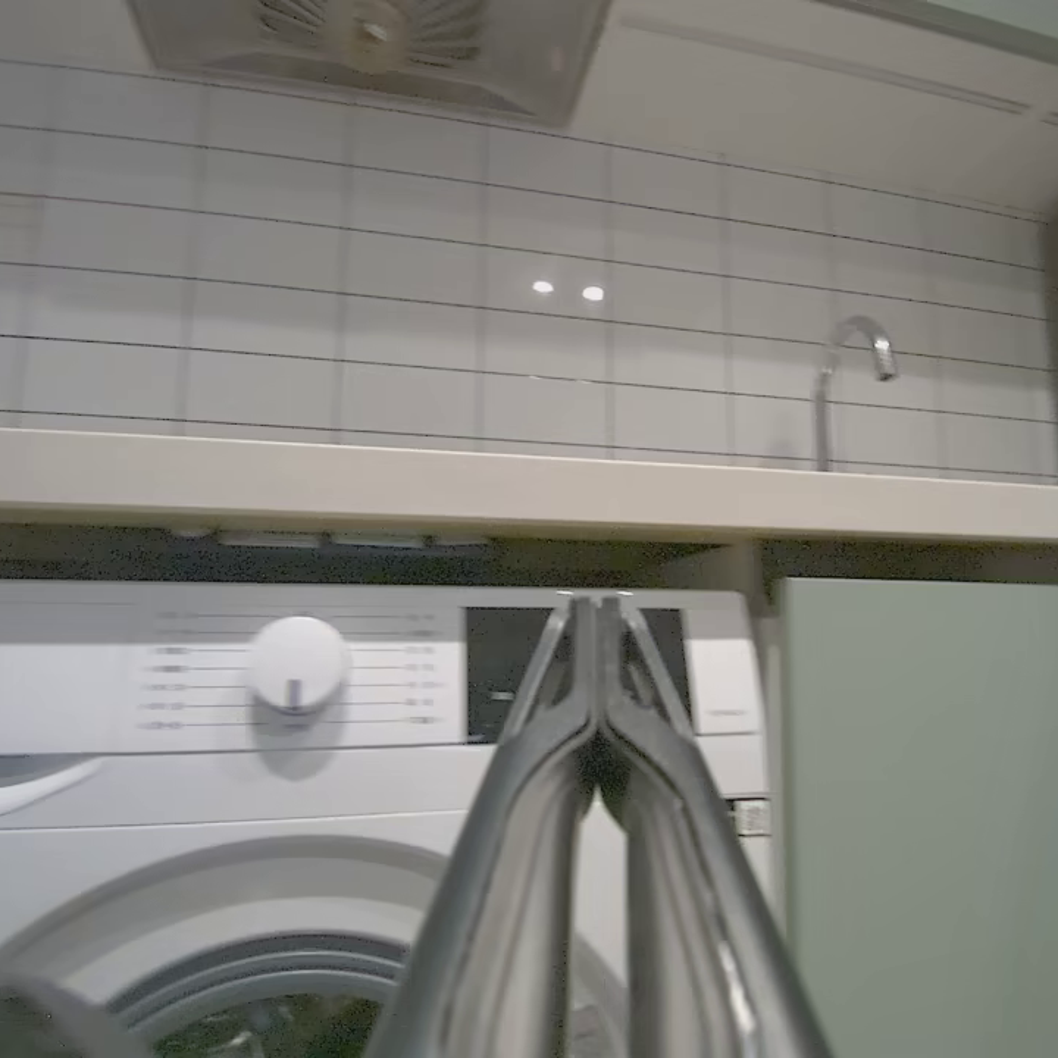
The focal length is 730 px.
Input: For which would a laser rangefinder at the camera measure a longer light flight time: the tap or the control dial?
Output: the tap
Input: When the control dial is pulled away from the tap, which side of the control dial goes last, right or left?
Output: right
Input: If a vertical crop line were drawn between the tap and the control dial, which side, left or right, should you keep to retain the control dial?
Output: left
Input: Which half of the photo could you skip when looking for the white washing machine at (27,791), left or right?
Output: right
